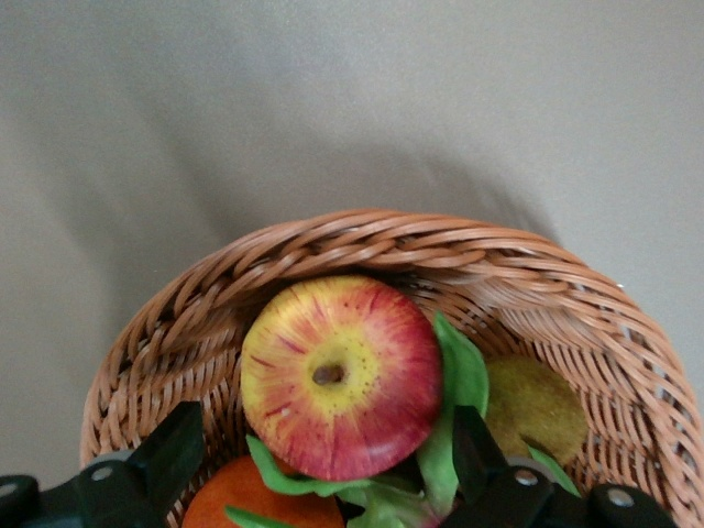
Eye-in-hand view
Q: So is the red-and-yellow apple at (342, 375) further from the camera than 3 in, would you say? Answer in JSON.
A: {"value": true}
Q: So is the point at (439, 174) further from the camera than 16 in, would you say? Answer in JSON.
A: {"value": false}
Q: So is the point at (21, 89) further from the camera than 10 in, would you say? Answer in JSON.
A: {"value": false}
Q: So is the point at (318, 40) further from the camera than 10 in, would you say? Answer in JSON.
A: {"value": false}
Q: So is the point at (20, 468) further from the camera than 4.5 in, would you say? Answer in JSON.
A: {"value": true}
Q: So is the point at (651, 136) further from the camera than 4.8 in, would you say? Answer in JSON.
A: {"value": true}
